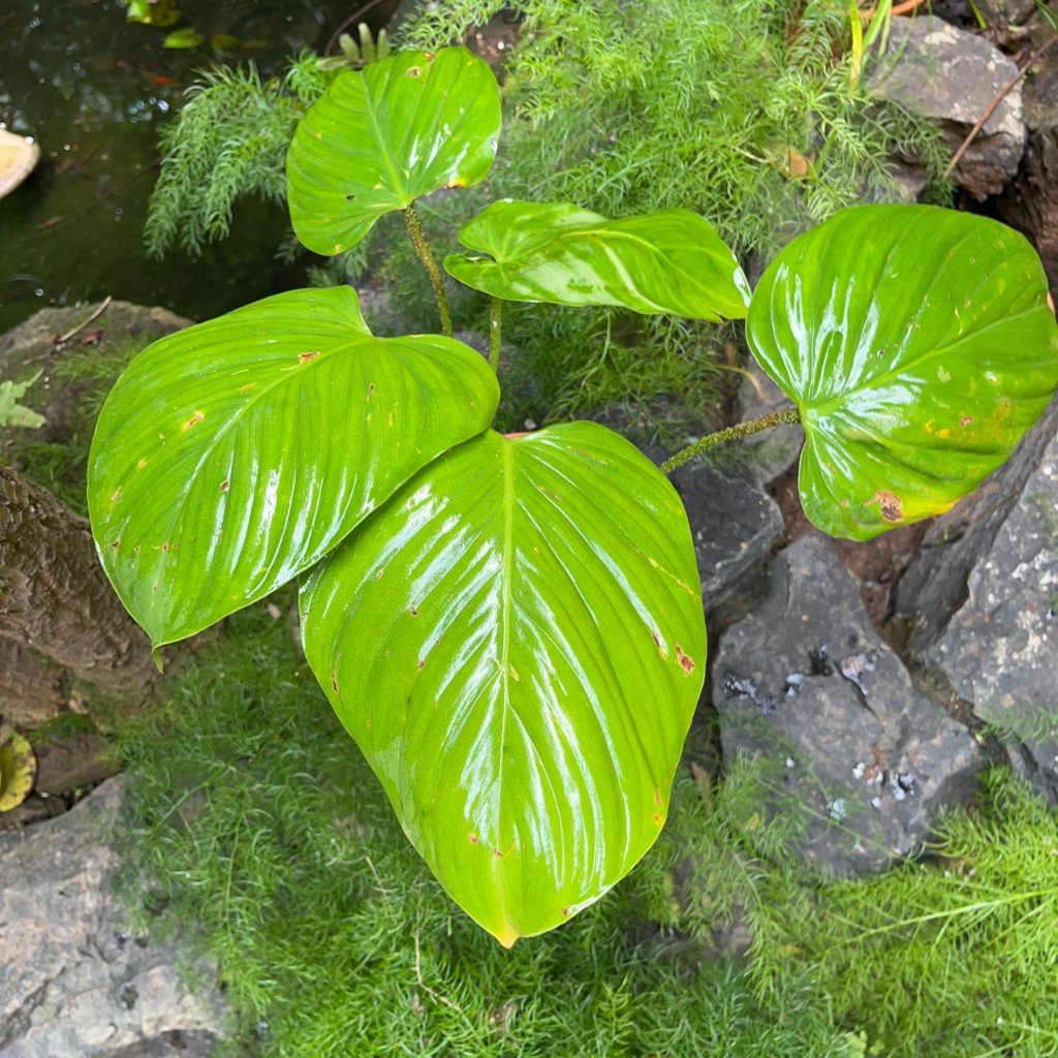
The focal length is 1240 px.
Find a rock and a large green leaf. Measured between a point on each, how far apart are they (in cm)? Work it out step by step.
Rock: pixel (836, 717), depth ≈ 86.6 cm
Large green leaf: pixel (518, 664), depth ≈ 60.5 cm
Difference across the image ≈ 23.0 cm
Depth difference = 86.6 - 60.5 = 26.1 cm
Distance = sqrt(difference across the image^2 + depth difference^2) = sqrt(23.0^2 + 26.1^2) = 34.8 cm
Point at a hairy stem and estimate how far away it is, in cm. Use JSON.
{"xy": [732, 436], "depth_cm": 72.3}
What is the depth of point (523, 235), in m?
0.706
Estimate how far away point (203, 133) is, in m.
0.971
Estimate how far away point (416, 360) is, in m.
0.661
